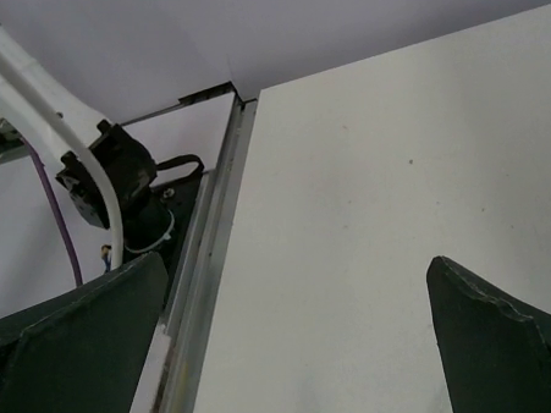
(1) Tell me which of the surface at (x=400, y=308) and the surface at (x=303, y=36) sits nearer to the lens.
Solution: The surface at (x=400, y=308)
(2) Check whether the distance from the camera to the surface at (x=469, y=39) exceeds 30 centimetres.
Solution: Yes
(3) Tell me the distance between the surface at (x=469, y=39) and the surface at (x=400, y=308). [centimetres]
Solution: 42.6 centimetres
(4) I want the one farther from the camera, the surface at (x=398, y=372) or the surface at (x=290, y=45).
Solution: The surface at (x=290, y=45)
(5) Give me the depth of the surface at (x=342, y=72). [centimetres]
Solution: 69.9 centimetres
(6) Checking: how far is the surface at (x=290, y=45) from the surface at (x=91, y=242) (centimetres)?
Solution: 40.1 centimetres
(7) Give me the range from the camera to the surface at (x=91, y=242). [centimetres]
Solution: 63.9 centimetres
